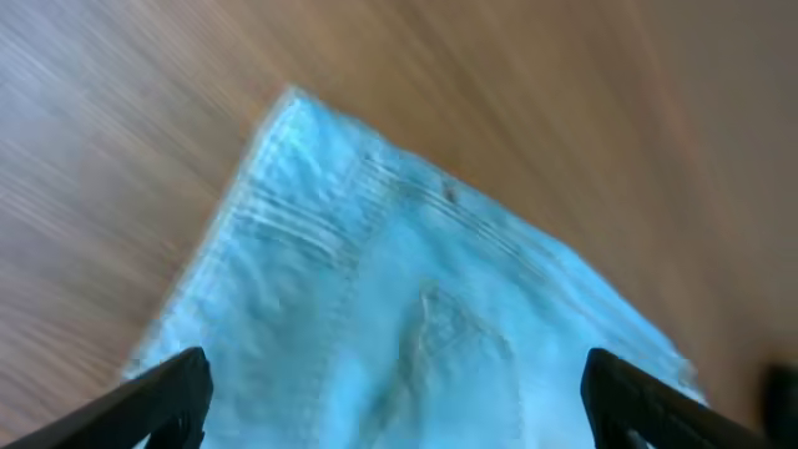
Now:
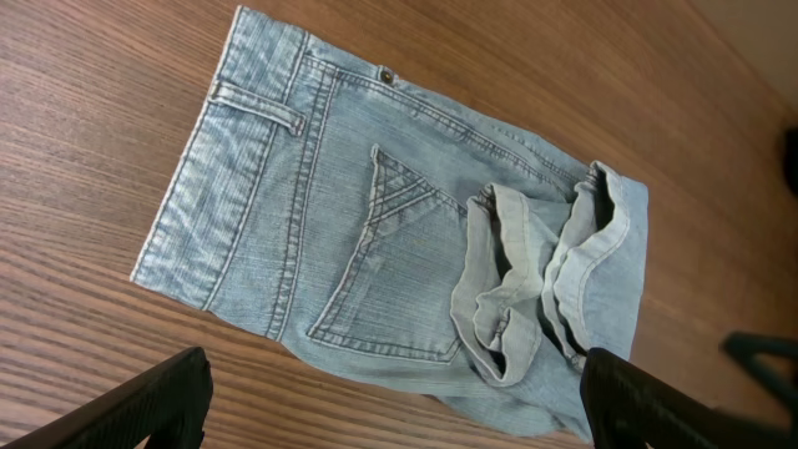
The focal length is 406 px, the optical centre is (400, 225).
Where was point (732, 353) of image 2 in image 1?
out of view
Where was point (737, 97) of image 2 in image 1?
[743, 326]
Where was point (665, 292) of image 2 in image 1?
out of view
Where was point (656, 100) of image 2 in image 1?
[690, 318]
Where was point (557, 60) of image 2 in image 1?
[633, 268]
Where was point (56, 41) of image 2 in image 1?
[240, 160]
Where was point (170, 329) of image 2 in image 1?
out of view
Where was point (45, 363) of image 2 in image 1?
out of view
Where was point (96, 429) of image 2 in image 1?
on the gripper
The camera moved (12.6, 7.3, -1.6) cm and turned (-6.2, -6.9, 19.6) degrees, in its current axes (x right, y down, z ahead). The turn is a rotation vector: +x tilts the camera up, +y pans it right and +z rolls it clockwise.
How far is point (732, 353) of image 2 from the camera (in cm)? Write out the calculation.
Same point in image 1: out of view, so can't triangulate
Depth: about 23.3 cm
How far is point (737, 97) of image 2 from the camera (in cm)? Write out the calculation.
Same point in image 1: (743, 326)
Lens distortion: small
Without the rotation = (743, 326) rotated by (6.2, 6.9, -19.6) degrees = (843, 148)
Parallax in x = 843 - 737 = 106 px
Pixels from centre = 843 - 400 = 443 px
Depth = (focal length * move right - pixels from centre * move ahead) / parallax = (406 * 12.6 - 443 * (-1.6)) / 106 = (5115.6 - (-708.8)) / 106 = 5824.4 / 106 = 54.9 cm
